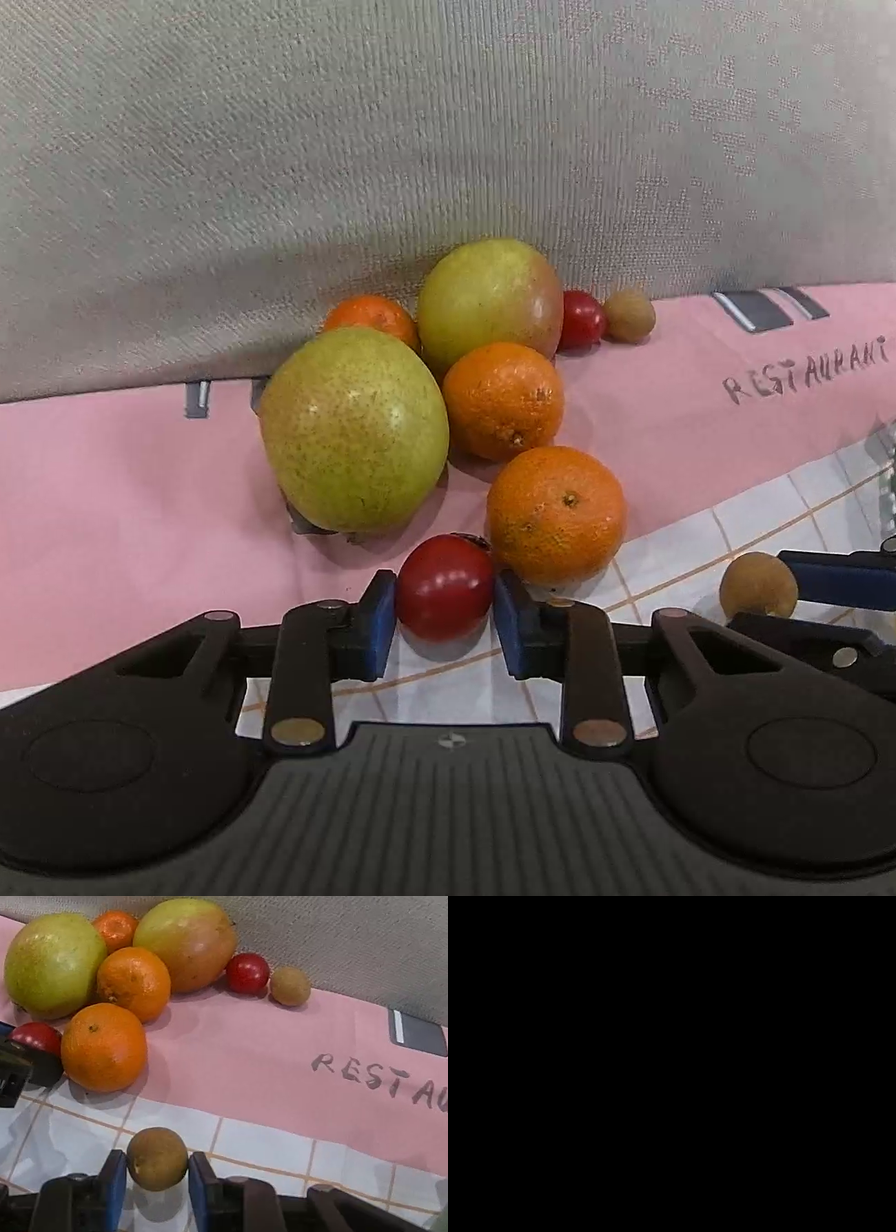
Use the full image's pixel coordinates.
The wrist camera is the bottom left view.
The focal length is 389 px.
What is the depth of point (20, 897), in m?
0.301
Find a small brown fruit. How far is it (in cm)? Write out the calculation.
Pixel: (157, 1158)
Edge pixels: (157, 1127), (157, 1191)
Span in the image = 1191 − 1127 = 64 px
True span ≈ 2.4 cm
Depth = focal length × true span / span in the image = 389 × 2.4 / 64 = 14.6 cm
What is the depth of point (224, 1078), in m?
0.207
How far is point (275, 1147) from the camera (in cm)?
18.2
